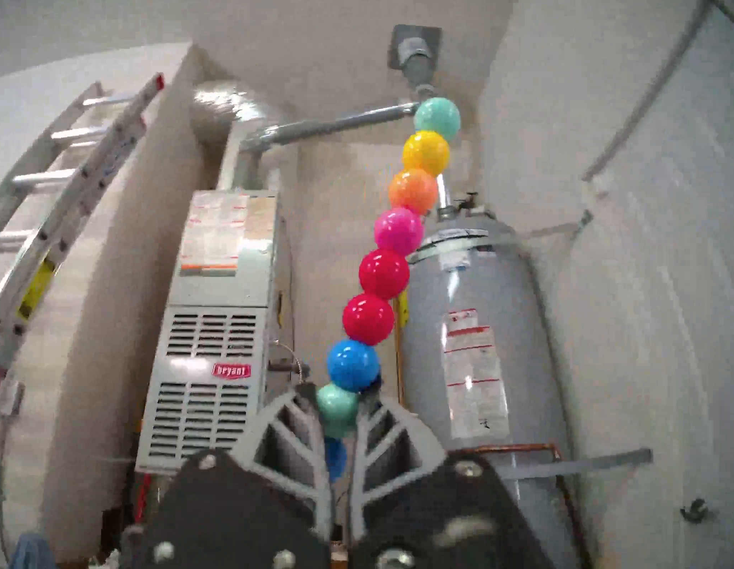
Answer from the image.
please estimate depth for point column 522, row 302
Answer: 1.39 meters.
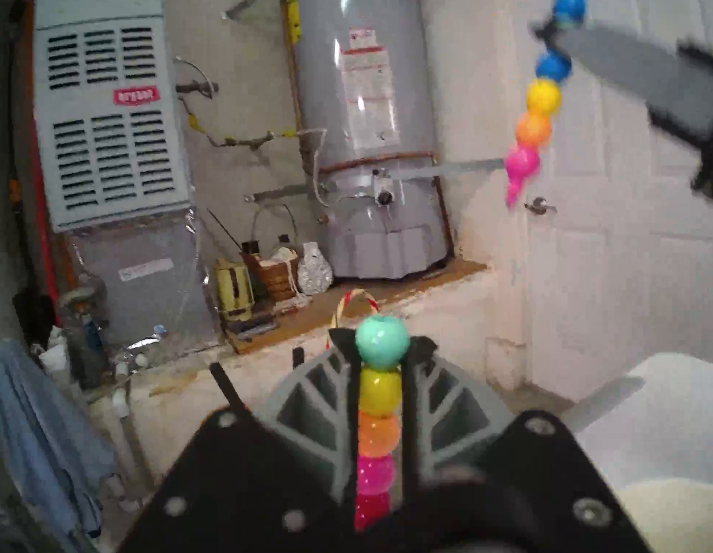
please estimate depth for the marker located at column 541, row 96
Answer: 0.15 meters.
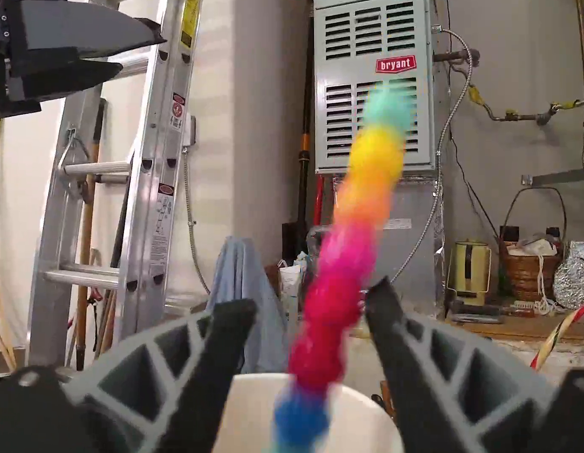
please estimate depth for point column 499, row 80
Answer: 1.66 meters.
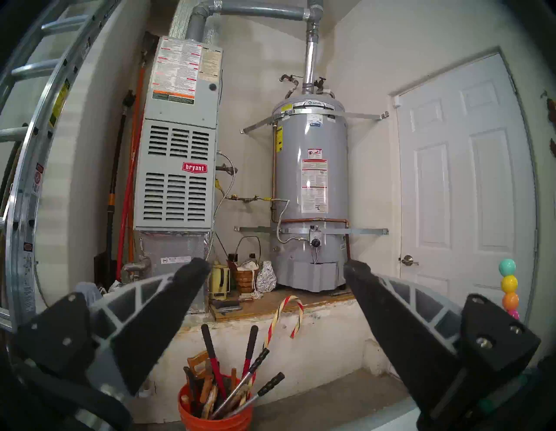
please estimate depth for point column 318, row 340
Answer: 1.27 meters.
